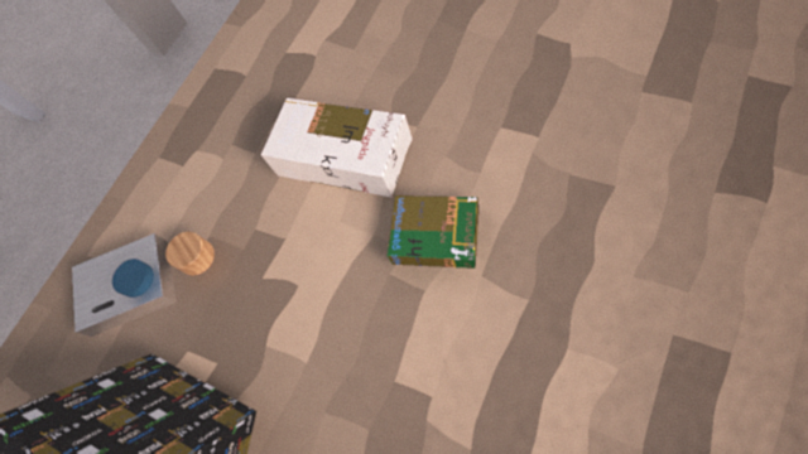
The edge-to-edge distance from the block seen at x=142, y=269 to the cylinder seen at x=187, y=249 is 9 millimetres.
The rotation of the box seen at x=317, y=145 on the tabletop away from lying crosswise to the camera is 17°.
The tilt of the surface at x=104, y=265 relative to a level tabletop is 0°.
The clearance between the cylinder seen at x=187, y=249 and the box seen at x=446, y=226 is 175 millimetres.
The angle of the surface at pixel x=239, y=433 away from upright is 0°.
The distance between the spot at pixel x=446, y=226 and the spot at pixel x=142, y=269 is 276 millimetres.
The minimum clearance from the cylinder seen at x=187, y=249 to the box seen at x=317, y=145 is 93 millimetres.
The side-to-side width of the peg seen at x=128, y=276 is 34 millimetres.
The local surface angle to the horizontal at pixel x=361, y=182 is 90°.
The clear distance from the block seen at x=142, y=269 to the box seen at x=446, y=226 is 207 millimetres.
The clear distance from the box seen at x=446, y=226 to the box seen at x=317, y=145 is 12 millimetres.
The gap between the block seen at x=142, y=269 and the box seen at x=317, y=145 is 127 millimetres.
